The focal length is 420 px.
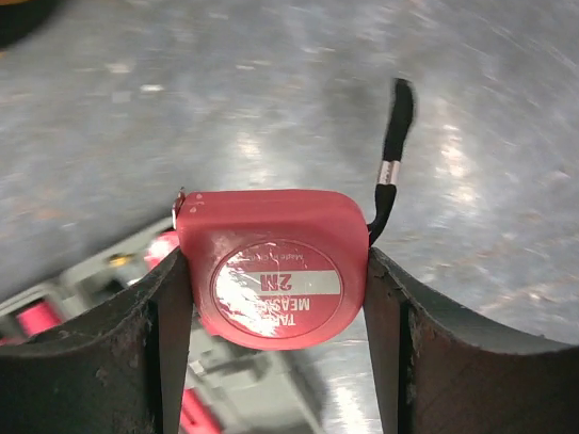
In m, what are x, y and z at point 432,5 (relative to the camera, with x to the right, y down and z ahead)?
(0.077, -0.114, 0.222)

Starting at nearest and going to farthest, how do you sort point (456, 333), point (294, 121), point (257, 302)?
point (456, 333), point (257, 302), point (294, 121)

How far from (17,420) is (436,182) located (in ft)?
0.792

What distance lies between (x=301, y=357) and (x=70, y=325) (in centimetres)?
25.3

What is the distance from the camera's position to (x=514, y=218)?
0.252 meters

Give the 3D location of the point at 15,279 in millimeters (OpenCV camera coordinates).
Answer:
(-230, 53, 347)

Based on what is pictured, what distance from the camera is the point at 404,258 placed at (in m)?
0.274

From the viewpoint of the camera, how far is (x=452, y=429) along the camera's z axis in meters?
0.071

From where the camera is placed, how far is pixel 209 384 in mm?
323

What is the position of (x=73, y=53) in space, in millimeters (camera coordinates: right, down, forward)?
(-143, -107, 269)

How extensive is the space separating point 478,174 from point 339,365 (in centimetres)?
16.8

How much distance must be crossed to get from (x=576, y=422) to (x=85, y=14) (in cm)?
30.7

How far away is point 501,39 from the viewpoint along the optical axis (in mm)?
221

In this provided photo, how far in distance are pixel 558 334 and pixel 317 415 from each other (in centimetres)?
17.6

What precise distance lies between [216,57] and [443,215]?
0.170 meters

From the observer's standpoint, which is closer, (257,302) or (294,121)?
(257,302)

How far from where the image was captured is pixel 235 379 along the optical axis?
30.9cm

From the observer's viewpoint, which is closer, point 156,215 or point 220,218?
point 220,218

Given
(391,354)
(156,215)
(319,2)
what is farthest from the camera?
(156,215)

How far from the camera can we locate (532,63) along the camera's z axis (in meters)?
0.222

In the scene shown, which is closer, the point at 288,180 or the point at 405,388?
the point at 405,388

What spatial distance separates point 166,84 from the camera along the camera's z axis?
26.5cm

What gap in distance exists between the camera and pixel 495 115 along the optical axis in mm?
235
